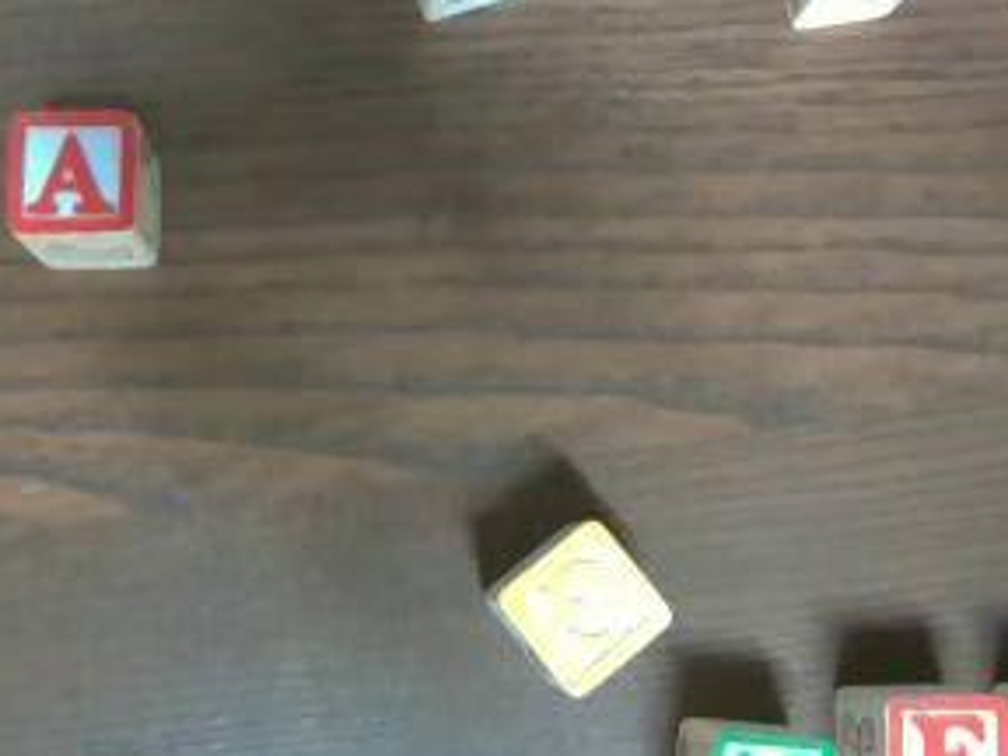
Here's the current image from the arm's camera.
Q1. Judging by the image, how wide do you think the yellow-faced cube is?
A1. ~31 millimeters

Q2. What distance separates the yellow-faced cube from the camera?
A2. ~260 millimeters

